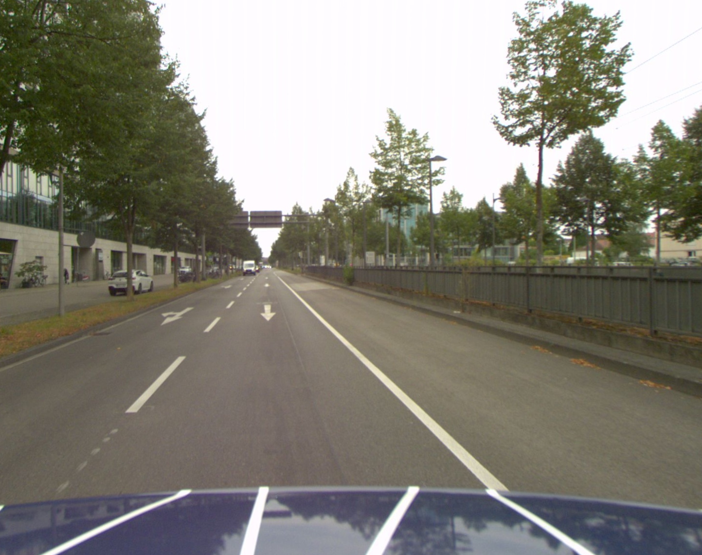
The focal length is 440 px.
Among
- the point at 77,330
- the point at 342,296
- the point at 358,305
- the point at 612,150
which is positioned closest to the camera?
the point at 77,330

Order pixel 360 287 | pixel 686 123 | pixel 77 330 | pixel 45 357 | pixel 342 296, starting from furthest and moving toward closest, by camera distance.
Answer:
pixel 686 123
pixel 360 287
pixel 342 296
pixel 77 330
pixel 45 357

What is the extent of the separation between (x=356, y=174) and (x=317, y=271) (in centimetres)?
1913

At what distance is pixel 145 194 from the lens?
48.9 ft

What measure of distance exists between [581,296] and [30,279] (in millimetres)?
34953

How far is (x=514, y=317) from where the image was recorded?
33.5ft

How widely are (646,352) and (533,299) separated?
9.19 feet

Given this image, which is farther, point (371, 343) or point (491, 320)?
point (491, 320)

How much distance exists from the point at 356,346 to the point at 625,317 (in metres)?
4.26

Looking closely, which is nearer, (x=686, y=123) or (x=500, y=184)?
(x=686, y=123)

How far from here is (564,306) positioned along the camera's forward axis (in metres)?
8.77

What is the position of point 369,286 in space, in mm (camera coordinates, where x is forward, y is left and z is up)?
(23144, -657, -428)

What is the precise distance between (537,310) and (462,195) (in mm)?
33421

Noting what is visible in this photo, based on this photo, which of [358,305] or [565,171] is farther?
[565,171]

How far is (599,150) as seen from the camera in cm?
4222

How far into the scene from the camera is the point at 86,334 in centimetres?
1010

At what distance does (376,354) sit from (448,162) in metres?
8.91

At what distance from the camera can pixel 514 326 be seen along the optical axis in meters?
10.0

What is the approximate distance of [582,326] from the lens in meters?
8.29

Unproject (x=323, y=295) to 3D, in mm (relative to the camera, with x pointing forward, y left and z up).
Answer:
(22600, 1611, -883)

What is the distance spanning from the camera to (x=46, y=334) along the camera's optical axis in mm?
9439

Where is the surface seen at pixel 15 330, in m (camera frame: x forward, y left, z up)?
(10.35, 8.94, -1.45)

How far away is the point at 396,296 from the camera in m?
18.2
